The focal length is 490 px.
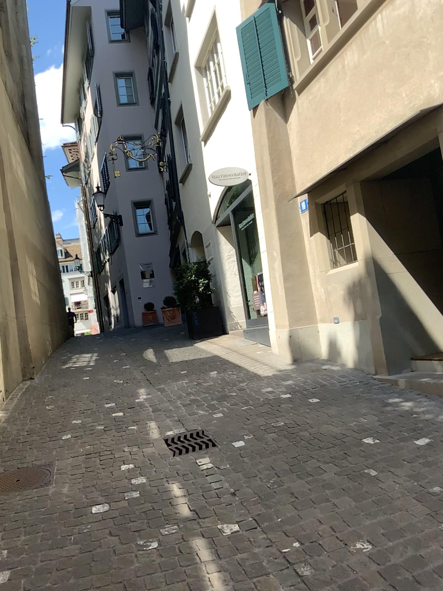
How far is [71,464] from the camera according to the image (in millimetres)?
3770

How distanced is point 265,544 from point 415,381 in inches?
115

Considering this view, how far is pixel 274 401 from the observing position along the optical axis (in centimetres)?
483

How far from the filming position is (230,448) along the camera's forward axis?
382 cm

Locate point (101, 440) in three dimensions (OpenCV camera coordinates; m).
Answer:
(-1.05, 1.27, 4.26)

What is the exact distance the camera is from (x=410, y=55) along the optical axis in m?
4.36

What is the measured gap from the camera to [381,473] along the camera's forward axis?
3.06 meters

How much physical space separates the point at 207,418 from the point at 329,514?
2074mm

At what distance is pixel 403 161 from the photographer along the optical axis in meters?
4.78

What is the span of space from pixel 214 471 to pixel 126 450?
901 mm

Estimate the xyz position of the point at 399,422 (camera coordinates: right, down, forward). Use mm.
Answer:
(1382, 1005, 3846)

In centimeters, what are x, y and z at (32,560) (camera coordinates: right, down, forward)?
(-96, 135, 249)

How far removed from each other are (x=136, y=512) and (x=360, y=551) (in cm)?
130

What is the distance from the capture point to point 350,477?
3.06 meters

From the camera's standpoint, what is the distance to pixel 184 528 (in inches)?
106

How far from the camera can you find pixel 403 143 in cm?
454
